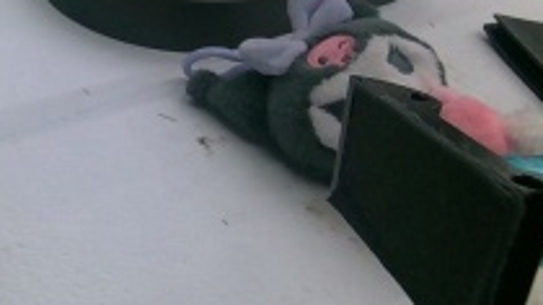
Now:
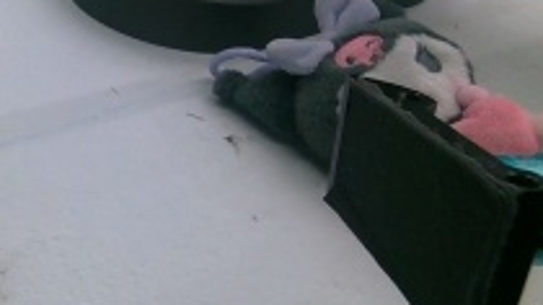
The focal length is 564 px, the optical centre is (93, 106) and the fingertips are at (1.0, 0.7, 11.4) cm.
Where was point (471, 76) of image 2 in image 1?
[443, 77]
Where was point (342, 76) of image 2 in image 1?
[316, 76]
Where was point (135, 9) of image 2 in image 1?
[109, 7]
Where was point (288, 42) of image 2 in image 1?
[261, 42]
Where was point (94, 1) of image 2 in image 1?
out of view
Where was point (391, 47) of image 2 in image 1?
[363, 48]
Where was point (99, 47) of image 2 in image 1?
[71, 47]
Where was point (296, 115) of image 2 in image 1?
[268, 116]
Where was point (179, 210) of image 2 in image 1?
[149, 215]
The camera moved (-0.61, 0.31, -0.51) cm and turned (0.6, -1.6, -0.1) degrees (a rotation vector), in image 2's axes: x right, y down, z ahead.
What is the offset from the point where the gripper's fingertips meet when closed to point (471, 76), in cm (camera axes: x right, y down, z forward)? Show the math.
Match in image 1: (443, 77)
Lens distortion: small
Corrected for the turn = (443, 77) rotated by (-0.6, 1.6, 0.1) degrees = (465, 83)
Disparity in y = 83 − 76 = 7 px, too small to triangulate
Depth by eye ≈ 21.1 cm
Right of the camera ≈ 14.3 cm
Down from the camera ≈ -1.1 cm
From the fingertips = (right, down, depth) − fingertips = (14.3, -1.1, 21.1) − (1.0, 0.7, 11.4) = (13.3, -1.8, 9.7) cm
Would the fingertips close on that exact spot? no
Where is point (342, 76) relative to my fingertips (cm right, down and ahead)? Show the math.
Match in image 1: (316, 76)
Lens distortion: small
Corrected for the turn = (316, 76) rotated by (-0.6, 1.6, 0.1) degrees = (334, 82)
Disparity in x = 334 − 342 = -8 px, too small to triangulate
Depth by eye ≈ 21.7 cm
Right of the camera = (x − centre x) × depth / focal length = (342 − 93) × 21.7 / 564 = 9.6 cm
Down from the camera = (y − centre y) × depth / focal length = (76 − 106) × 21.7 / 564 = -1.2 cm
From the fingertips = (right, down, depth) − fingertips = (9.6, -1.2, 21.7) − (1.0, 0.7, 11.4) = (8.6, -1.9, 10.3) cm
Would the fingertips close on that exact spot? no
